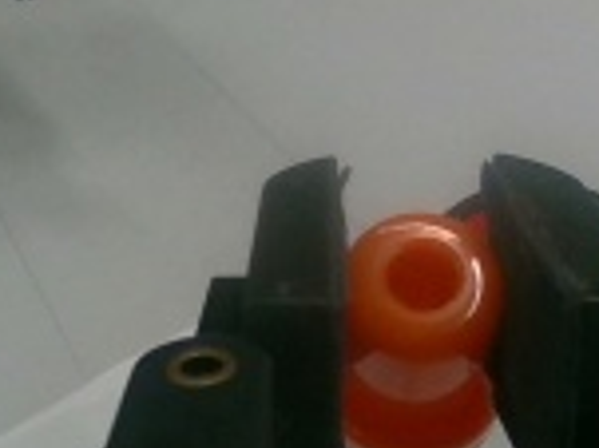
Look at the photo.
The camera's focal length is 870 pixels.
pixel (57, 426) vs the round knob near (418, 303) closest ... round knob near (418, 303)
pixel (117, 29) distance to camera (millimeters) ... 374
pixel (279, 37) distance from viewpoint (millimeters) ... 355
pixel (355, 9) observed depth (millimeters) ... 364
